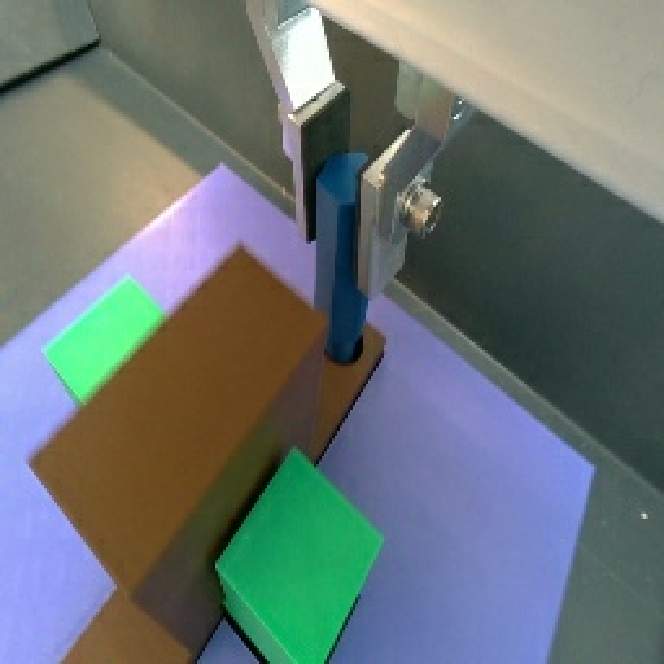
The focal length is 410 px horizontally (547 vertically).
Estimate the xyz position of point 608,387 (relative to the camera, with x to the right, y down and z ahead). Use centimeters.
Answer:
(16.6, 2.5, 23.5)

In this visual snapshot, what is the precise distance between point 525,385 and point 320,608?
0.214 metres

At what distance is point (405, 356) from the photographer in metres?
0.194

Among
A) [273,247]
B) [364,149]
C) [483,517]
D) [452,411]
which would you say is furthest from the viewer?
[364,149]

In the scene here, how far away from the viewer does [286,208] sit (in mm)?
308

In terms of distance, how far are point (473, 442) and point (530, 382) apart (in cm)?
10.6

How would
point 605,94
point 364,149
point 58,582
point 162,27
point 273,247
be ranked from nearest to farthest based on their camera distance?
point 605,94
point 58,582
point 273,247
point 364,149
point 162,27

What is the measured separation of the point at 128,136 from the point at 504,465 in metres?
0.324

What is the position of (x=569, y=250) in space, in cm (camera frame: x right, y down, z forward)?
(13.6, -3.4, 22.4)

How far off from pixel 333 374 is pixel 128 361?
10.0 cm

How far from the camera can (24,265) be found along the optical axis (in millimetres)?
256

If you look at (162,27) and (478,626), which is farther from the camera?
(162,27)

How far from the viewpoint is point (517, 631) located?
146 mm

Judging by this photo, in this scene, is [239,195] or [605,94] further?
[239,195]

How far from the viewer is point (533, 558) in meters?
0.158

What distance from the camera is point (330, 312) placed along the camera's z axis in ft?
0.540

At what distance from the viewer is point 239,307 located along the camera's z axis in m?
0.098

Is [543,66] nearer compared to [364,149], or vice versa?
[543,66]

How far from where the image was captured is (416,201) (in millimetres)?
113

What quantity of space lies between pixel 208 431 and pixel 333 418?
8.9cm

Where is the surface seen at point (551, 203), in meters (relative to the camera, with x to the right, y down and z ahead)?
(0.125, -0.053, 0.222)

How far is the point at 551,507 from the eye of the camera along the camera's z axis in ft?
0.552

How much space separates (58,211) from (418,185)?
27.1 cm
